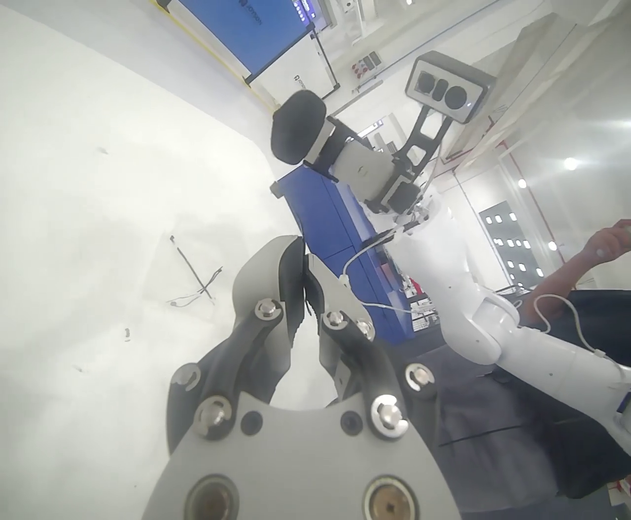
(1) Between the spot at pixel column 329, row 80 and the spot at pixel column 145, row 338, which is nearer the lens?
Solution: the spot at pixel column 145, row 338
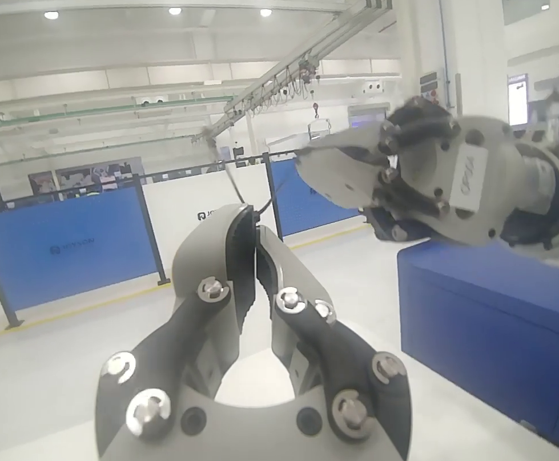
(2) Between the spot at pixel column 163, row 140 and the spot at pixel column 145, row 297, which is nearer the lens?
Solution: the spot at pixel column 145, row 297
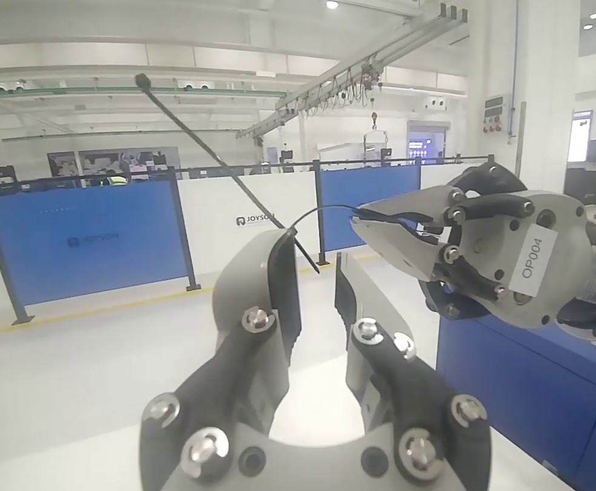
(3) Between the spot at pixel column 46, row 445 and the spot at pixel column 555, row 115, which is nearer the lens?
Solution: the spot at pixel column 46, row 445
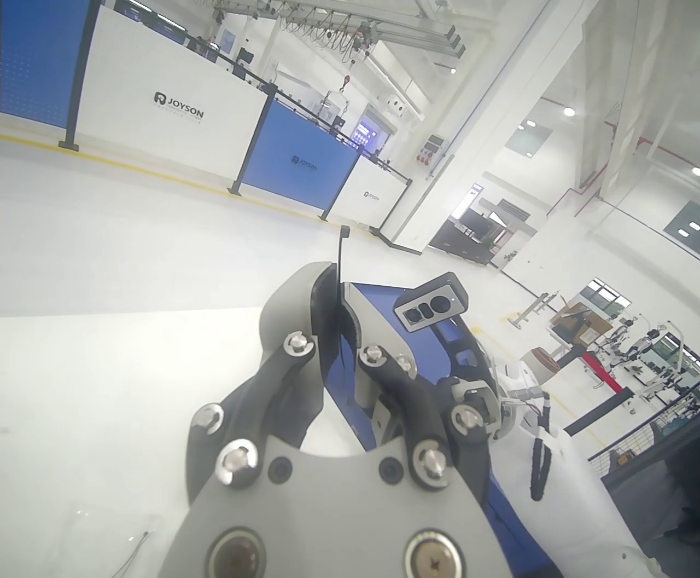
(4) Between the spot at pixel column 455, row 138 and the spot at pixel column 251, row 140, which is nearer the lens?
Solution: the spot at pixel column 251, row 140
